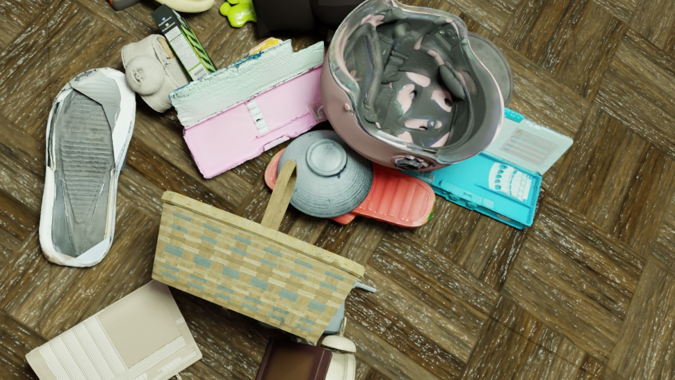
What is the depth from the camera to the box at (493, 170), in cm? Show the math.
Edges: (411, 172), (523, 228)
Actual size parallel to the image plane ≈ 19.5 cm
Size in the image = √((523 − 411)² + (228 − 172)²) = 125 px
Focal length ≈ 640 px
Depth = focal length × actual size / size in the image = 640 × 19.5 / 125 = 99.8 cm
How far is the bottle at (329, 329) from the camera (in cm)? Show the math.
Edges: (259, 324), (345, 304)
Actual size parallel to the image plane ≈ 11.9 cm
Size in the image = √((345 − 259)² + (324 − 304)²) = 88 px
Depth = focal length × actual size / size in the image = 640 × 11.9 / 88 = 86.5 cm
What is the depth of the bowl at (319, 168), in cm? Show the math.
Edges: (276, 171), (373, 171)
Actual size parallel to the image plane ≈ 13.4 cm
Size in the image = 373 − 276 = 97 px
Depth = focal length × actual size / size in the image = 640 × 13.4 / 97 = 88.4 cm
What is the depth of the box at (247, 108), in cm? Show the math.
Edges: (178, 118), (324, 48)
Actual size parallel to the image plane ≈ 22.7 cm
Size in the image = √((324 − 178)² + (118 − 48)²) = 162 px
Depth = focal length × actual size / size in the image = 640 × 22.7 / 162 = 89.7 cm
